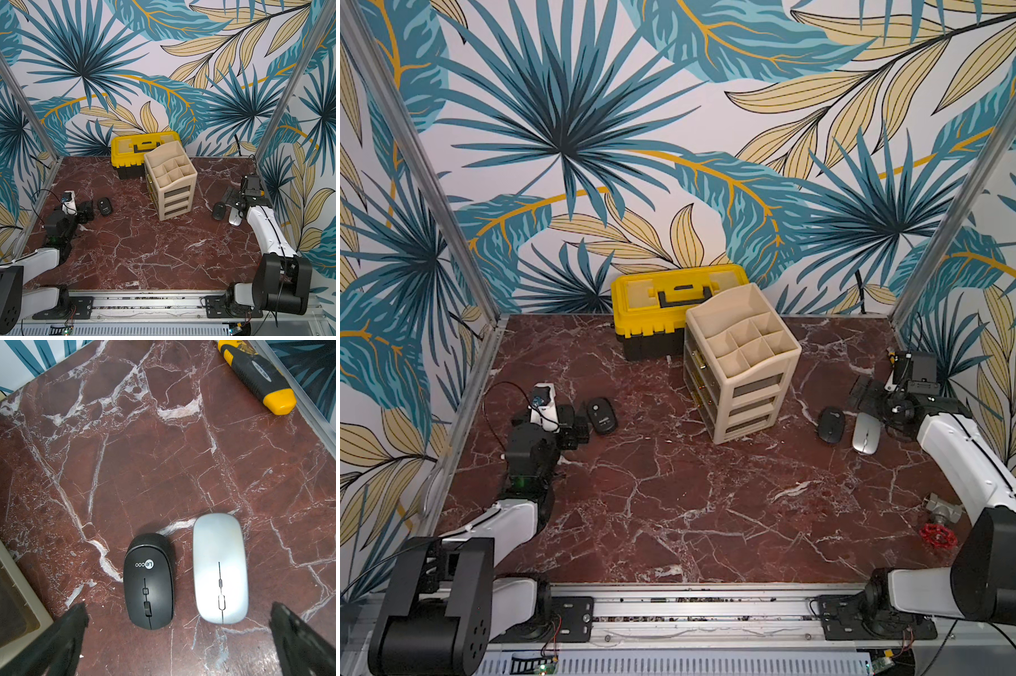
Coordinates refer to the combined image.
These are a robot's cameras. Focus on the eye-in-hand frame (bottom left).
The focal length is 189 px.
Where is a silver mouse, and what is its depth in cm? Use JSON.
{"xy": [220, 568], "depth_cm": 20.0}
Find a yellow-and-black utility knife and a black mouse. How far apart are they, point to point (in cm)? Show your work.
Yellow-and-black utility knife: at (259, 377), depth ≈ 23.6 cm
Black mouse: at (149, 581), depth ≈ 20.5 cm
Difference in the image plane ≈ 26.3 cm
Depth difference = 23.6 - 20.5 = 3.1 cm
Distance = sqrt(difference in the image plane^2 + depth difference^2) = sqrt(26.3^2 + 3.1^2) = 26.5 cm
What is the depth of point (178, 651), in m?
0.215
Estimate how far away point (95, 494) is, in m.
0.270
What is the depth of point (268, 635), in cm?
20.4
